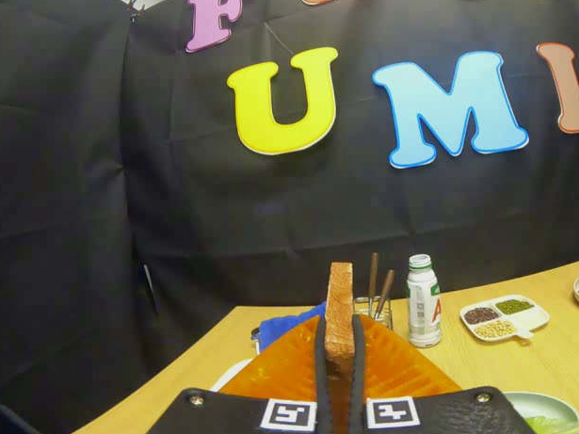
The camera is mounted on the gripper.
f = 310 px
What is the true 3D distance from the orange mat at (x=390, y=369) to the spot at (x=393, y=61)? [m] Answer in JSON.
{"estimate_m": 0.785}
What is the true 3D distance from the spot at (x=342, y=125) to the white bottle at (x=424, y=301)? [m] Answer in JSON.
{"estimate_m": 0.501}
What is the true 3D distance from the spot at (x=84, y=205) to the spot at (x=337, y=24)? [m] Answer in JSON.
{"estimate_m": 0.956}
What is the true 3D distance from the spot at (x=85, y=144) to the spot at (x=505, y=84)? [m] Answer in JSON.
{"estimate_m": 1.223}
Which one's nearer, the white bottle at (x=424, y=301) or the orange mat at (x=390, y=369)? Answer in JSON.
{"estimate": "orange mat"}
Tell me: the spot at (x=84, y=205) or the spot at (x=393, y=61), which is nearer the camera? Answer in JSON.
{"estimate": "spot at (x=393, y=61)"}
